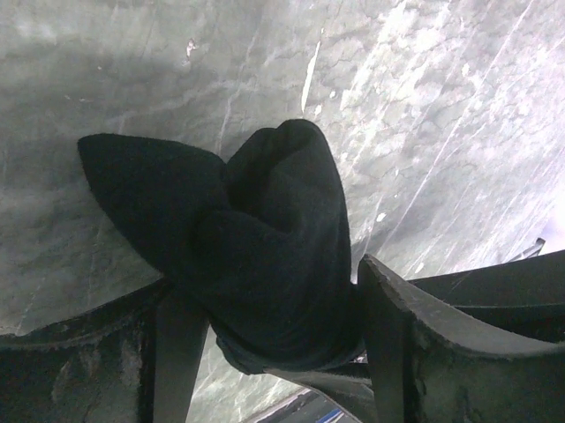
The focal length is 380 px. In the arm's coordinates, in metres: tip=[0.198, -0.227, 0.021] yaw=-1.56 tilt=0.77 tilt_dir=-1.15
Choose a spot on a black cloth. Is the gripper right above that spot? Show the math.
Black cloth: at (234, 225)
Going straight down, the gripper lands at: (281, 258)
Error right in the image: about -0.031 m
Error up in the image: about 0.041 m
Image right, in the arm's axes = (cos(yaw), sin(yaw)) = (cos(-1.56), sin(-1.56)) = (0.011, -1.000)
Image up, in the arm's axes = (-sin(yaw), cos(yaw)) = (1.000, 0.011)
Move = error right * image right + error up * image up = -0.031 * (0.011, -1.000) + 0.041 * (1.000, 0.011) = (0.041, 0.031) m
New position = tip + move = (0.198, -0.227) + (0.041, 0.031) = (0.239, -0.196) m
Length of the move = sqrt(0.041^2 + 0.031^2) = 0.051 m
Lined up (within 0.02 m)? 0.051 >= 0.02, so no
